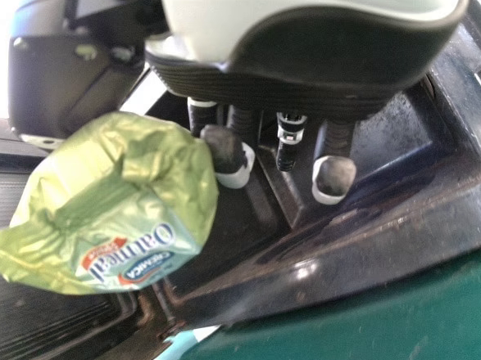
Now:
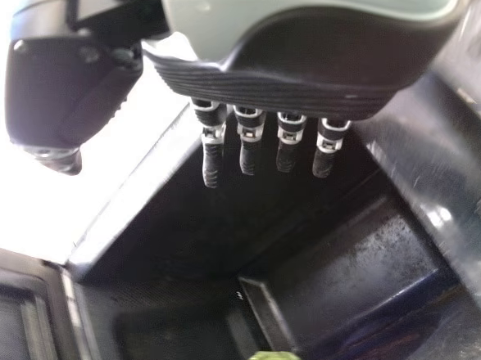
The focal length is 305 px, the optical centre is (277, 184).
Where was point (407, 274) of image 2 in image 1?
[405, 144]
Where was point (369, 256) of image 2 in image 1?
[371, 125]
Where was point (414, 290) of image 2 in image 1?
[409, 158]
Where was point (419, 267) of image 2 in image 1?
[415, 139]
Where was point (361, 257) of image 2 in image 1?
[365, 126]
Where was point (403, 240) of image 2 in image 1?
[403, 114]
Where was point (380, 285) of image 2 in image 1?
[380, 151]
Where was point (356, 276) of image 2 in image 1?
[359, 143]
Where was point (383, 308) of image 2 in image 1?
[381, 172]
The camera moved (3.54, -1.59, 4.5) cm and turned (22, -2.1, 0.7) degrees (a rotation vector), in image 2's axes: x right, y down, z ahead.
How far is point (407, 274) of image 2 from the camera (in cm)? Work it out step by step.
Match in image 1: (405, 144)
Lens distortion: too large to triangulate
Depth by eye ≈ 37.7 cm
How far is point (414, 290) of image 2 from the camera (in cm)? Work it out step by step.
Match in image 1: (409, 158)
Lens distortion: too large to triangulate
Depth by eye ≈ 36.6 cm
